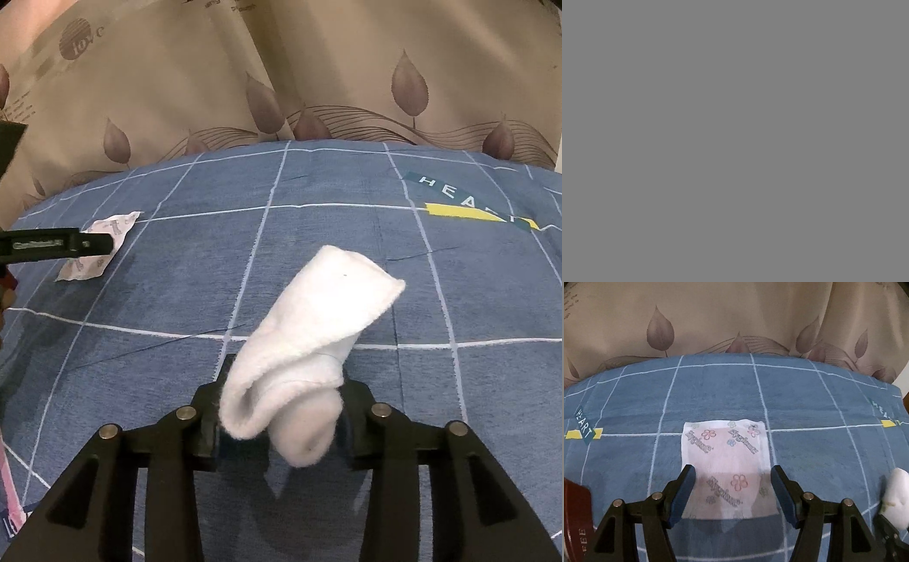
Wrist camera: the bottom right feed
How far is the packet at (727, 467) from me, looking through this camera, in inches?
4.8 inches
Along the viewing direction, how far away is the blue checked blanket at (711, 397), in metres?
0.181 metres
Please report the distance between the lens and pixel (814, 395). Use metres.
0.197 metres
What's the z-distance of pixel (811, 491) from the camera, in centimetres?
11.9 centimetres
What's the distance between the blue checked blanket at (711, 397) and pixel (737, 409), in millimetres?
38 millimetres
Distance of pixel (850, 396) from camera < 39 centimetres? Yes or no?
yes
